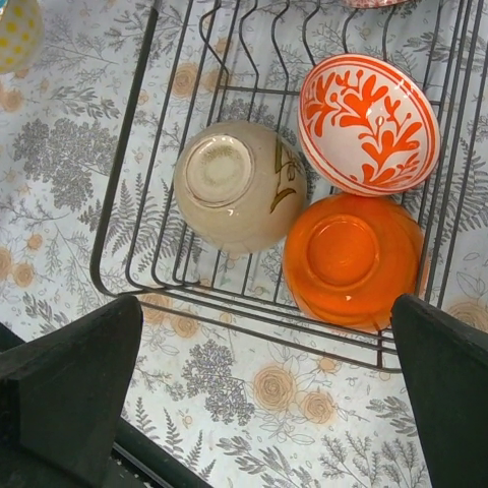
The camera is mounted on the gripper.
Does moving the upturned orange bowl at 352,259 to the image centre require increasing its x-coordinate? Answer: No
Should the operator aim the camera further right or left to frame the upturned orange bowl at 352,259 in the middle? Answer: Right
